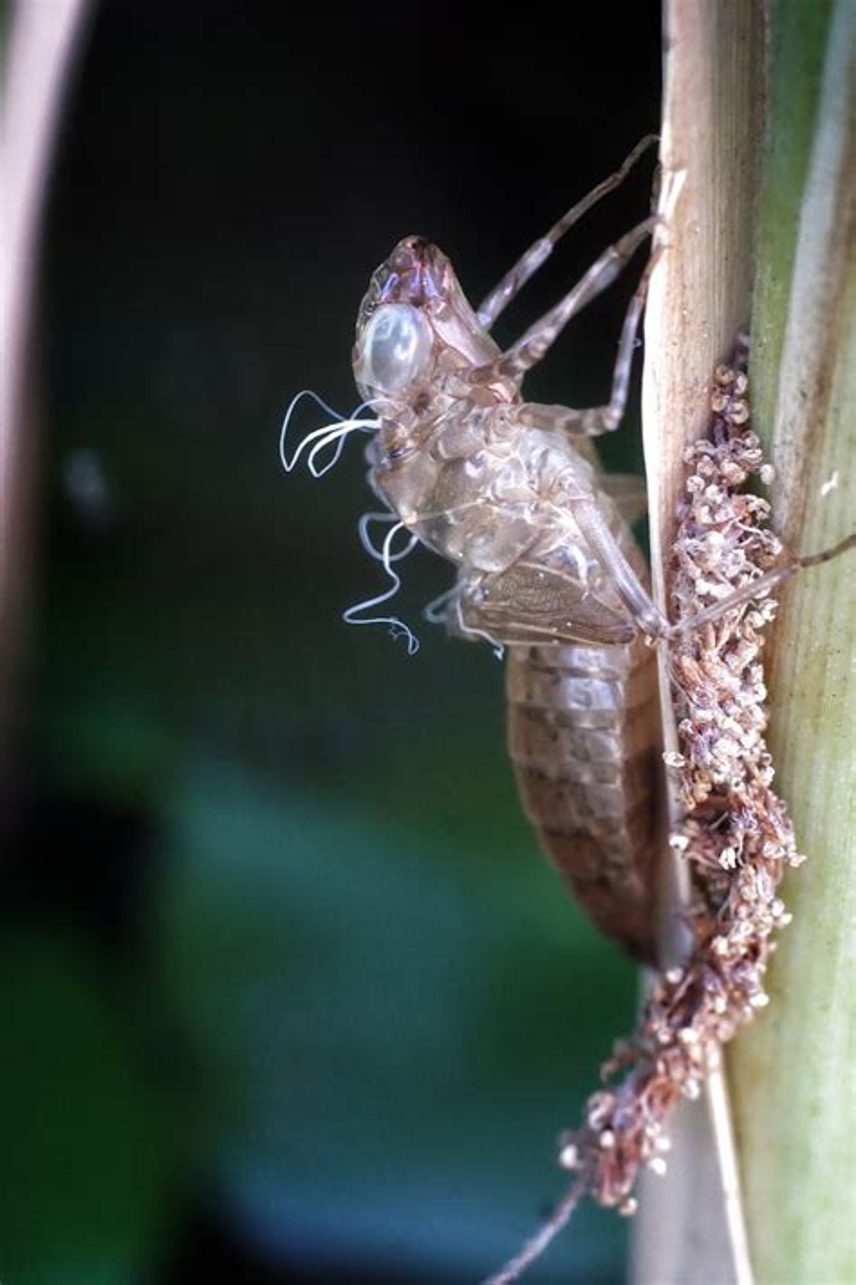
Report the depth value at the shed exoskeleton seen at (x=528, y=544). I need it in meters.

0.10 m

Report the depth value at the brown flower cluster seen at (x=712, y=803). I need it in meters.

0.08 m

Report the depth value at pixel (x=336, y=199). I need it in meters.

0.13 m

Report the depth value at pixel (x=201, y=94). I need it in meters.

0.13 m

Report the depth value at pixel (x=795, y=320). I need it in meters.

0.07 m

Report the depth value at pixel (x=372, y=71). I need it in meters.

0.13 m

